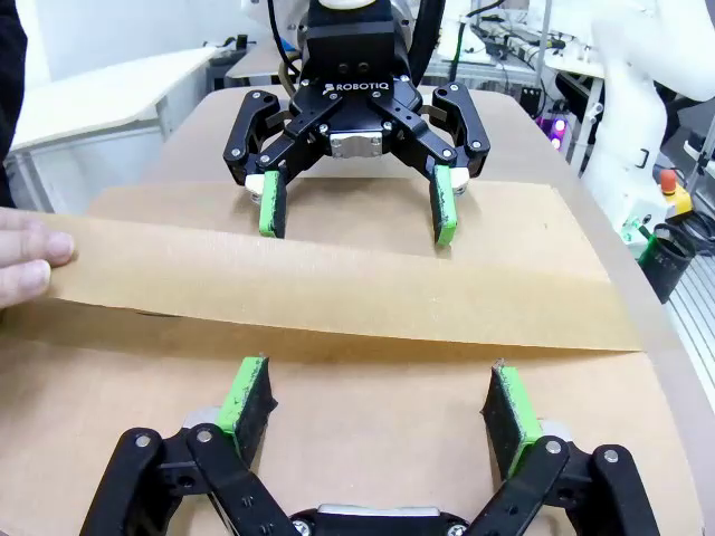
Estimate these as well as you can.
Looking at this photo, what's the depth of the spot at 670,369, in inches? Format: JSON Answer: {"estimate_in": 10.7}
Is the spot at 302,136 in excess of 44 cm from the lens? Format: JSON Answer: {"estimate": false}
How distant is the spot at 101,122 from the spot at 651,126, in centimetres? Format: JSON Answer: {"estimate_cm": 101.3}
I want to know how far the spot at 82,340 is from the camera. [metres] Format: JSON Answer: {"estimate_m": 0.167}
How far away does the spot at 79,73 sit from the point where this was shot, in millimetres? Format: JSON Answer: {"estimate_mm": 1318}
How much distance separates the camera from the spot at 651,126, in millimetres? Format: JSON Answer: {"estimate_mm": 476}
